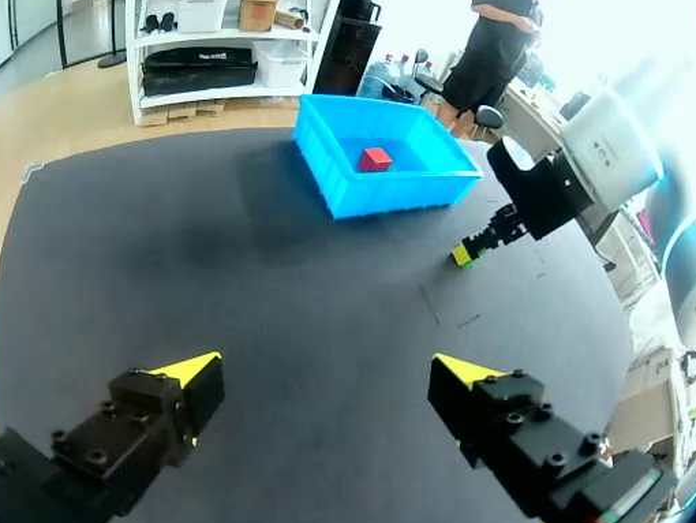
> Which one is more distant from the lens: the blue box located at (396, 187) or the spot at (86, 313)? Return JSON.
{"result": "blue box located at (396, 187)"}
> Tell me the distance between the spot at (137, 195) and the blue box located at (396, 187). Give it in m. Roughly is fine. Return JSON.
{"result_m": 0.30}
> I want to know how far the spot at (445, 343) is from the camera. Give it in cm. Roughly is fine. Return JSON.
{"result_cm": 28}
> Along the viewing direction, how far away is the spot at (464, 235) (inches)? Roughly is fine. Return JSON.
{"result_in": 15}
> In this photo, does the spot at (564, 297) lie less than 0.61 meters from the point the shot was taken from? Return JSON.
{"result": true}
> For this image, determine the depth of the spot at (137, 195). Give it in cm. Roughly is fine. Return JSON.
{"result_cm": 25}
